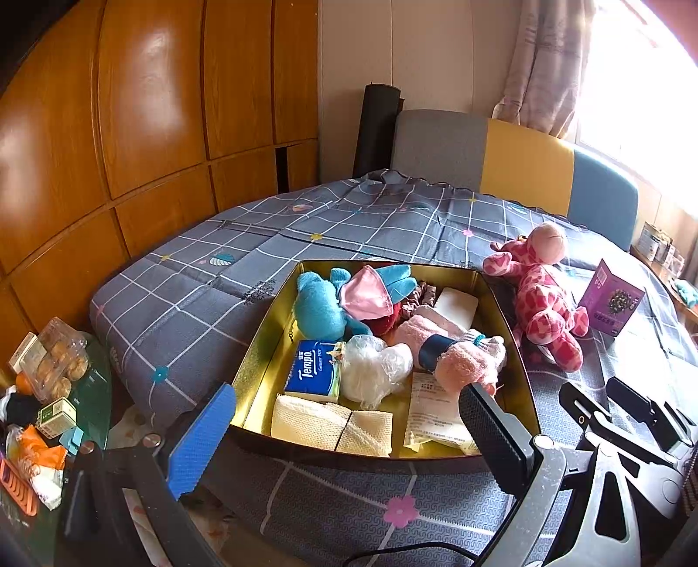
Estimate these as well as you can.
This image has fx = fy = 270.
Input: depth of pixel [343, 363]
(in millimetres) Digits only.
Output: 261
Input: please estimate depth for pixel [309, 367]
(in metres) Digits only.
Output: 0.257
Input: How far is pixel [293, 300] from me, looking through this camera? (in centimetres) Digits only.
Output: 37.0
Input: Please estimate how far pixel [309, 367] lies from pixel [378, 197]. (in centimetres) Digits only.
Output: 67.6
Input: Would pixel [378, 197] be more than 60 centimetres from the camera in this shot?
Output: Yes.
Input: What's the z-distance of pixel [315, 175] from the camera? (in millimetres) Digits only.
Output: 1354
